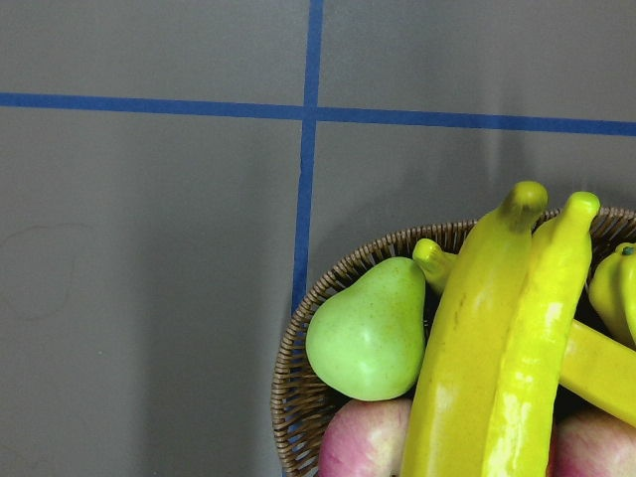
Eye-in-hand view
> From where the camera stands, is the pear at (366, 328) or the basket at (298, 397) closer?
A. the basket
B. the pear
B
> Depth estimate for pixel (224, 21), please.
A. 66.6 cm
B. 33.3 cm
B
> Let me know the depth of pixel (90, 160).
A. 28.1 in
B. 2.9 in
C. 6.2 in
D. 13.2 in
D
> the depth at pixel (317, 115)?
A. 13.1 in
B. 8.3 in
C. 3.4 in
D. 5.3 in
A
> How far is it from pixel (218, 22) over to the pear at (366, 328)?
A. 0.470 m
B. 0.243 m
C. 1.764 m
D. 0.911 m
B
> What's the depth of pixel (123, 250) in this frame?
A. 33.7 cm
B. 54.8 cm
A
